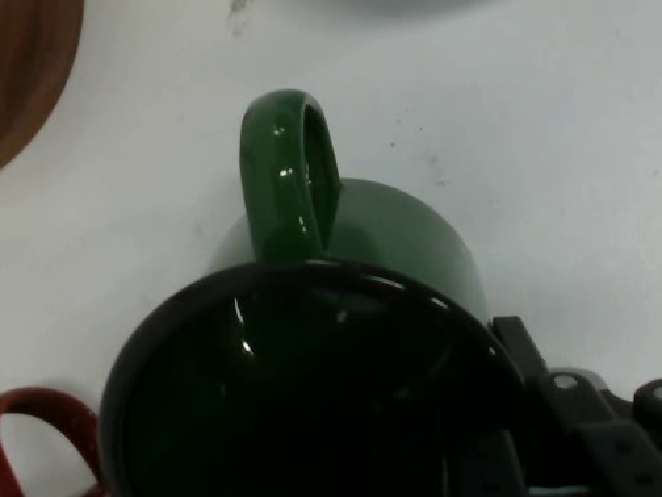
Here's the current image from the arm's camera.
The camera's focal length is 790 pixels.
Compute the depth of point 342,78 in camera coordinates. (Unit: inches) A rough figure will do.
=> 10 in.
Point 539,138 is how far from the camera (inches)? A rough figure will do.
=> 9 in.
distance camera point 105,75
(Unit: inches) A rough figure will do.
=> 11 in.
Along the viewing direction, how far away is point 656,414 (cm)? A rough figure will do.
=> 14 cm.
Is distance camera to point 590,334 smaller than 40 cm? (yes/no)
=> Yes.
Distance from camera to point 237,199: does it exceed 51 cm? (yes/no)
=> No.
